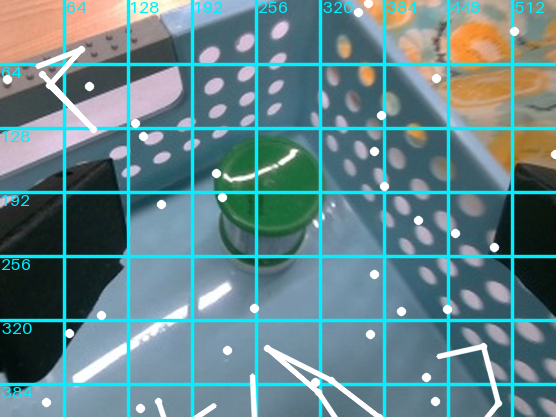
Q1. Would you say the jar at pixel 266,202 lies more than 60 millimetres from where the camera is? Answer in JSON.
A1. {"result": true}

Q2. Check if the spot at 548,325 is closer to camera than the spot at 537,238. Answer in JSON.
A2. {"result": false}

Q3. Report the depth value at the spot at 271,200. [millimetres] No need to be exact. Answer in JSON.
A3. {"result_mm": 133}

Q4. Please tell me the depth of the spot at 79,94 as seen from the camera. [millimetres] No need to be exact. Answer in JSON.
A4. {"result_mm": 123}

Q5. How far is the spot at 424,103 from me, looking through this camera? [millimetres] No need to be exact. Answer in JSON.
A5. {"result_mm": 123}

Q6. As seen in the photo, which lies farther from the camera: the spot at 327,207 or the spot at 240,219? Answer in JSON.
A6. {"result": "spot at 327,207"}

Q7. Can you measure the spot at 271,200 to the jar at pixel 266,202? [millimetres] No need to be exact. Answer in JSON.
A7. {"result_mm": 2}

